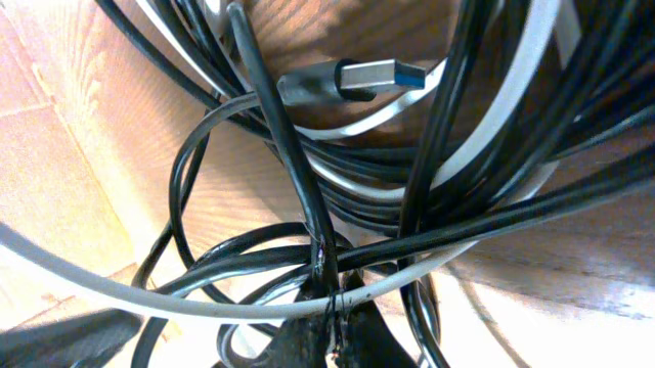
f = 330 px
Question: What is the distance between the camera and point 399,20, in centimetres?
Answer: 7.3 centimetres

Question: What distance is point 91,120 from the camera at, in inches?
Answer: 17.2 inches

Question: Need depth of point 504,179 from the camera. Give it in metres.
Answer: 0.064 metres

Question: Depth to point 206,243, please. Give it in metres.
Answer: 0.272 metres

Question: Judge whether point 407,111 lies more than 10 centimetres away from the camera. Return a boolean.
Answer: False

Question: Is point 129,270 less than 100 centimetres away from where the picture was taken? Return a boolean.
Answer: True

